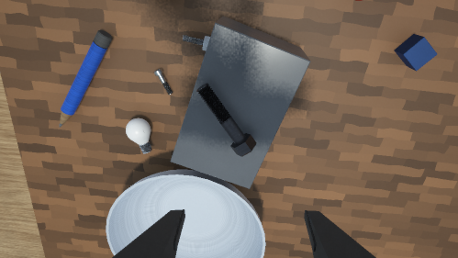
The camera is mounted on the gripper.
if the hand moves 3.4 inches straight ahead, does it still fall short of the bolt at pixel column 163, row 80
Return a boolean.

True

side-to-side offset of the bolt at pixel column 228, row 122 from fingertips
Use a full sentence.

The lateral shift required before the jaws line up with the bolt at pixel column 228, row 122 is 0.6 inches to the left.

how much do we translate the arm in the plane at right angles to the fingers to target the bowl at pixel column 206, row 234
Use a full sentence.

The lateral and vertical move bringing the gripper in line with the bowl at pixel column 206, row 234 is 2.0 inches to the left and 7.5 inches down.

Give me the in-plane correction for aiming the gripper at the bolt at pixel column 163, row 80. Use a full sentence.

You point straight at the bolt at pixel column 163, row 80 after moving 3.4 inches to the left and 0.9 inches up.

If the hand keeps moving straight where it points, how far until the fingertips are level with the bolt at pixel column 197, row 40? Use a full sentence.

Only counting the approach direction, the bolt at pixel column 197, row 40 is forward of the fingertip plane by 7.3 inches.

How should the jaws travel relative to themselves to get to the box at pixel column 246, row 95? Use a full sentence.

The hand-frame displacement from the fingertips to the box at pixel column 246, row 95 is 0.1 inches to the right, 1.0 inches up and 5.0 inches forward.

